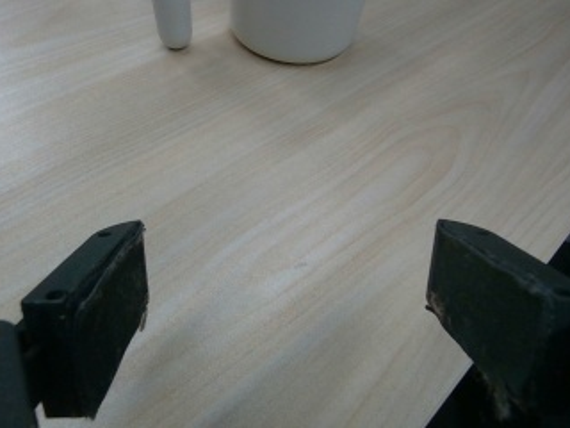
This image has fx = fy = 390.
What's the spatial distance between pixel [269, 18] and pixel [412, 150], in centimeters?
roughly 9.2 centimeters
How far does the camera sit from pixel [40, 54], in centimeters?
Its depth is about 18.5 centimeters.
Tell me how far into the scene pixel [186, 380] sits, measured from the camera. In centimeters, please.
Depth: 10.9 centimeters.
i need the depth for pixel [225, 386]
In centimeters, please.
11.0 centimeters or so.
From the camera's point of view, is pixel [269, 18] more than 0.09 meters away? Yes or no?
yes
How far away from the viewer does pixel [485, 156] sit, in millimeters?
Roughly 183 millimeters.
